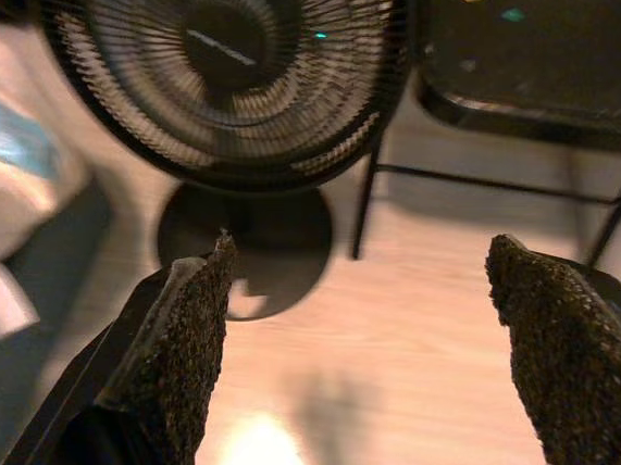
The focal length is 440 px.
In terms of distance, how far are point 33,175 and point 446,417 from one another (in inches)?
25.47

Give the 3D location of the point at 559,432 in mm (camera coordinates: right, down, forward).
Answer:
(44, 35, 77)

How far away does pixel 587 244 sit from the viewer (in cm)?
79.8

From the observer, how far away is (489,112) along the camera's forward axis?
17.67 inches

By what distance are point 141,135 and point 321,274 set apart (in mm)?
411

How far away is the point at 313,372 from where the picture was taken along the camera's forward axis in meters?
0.708

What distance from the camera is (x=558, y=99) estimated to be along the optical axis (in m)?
0.449

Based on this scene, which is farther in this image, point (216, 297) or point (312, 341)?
point (312, 341)

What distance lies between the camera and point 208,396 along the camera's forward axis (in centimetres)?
9.1

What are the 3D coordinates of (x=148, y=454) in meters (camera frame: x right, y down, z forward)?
(-0.024, 0.033, 0.065)

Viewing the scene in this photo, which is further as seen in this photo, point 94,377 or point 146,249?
point 146,249

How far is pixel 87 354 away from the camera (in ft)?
0.235

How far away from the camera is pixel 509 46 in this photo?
1.592 feet

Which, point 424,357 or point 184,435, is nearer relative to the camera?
point 184,435

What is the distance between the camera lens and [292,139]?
1.535ft

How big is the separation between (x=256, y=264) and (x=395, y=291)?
0.829 ft

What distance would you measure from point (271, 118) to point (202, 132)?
82mm

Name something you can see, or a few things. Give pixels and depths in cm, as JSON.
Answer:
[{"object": "floor", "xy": [406, 339], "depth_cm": 74.0}]
